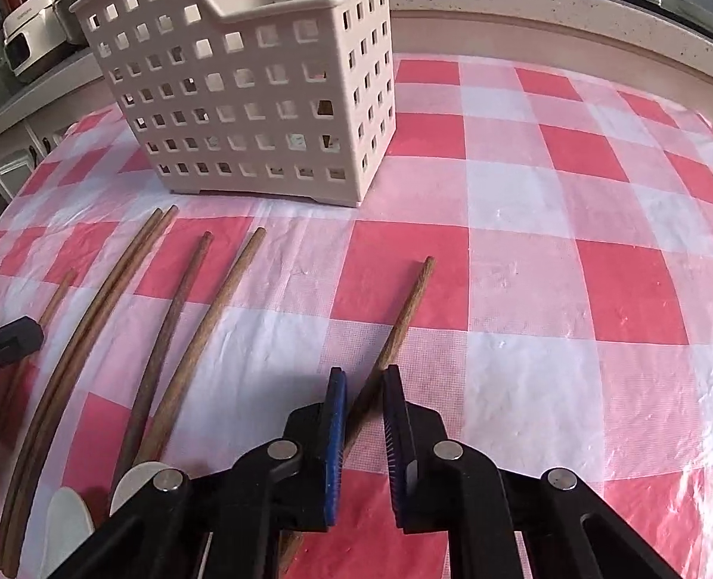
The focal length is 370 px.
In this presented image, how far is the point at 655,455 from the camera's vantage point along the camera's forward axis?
0.097m

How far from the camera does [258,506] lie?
61 millimetres

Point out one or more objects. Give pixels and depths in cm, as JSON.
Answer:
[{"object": "checked worktop", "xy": [569, 267], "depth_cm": 15.2}, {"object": "slotted caddy", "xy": [254, 94], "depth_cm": 14.3}]

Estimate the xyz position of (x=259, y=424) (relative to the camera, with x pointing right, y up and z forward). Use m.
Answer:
(-0.037, -0.051, 0.129)

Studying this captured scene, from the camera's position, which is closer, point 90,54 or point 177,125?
point 177,125

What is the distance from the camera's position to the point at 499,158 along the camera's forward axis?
203 mm

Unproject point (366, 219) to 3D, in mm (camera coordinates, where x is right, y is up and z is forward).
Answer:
(5, 35, 183)

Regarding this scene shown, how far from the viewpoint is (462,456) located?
0.077 m

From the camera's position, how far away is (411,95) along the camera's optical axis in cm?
26.1

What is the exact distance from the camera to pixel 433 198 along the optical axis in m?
0.187

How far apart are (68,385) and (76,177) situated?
10.01 inches

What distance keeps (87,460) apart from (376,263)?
16.7 centimetres

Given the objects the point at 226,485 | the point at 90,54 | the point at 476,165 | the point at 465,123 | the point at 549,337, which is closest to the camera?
the point at 226,485

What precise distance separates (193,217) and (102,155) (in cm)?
21.2

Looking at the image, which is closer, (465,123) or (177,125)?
(177,125)

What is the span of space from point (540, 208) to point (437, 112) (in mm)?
115

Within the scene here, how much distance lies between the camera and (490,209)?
0.178 meters

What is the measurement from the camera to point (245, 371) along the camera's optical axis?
14.2cm
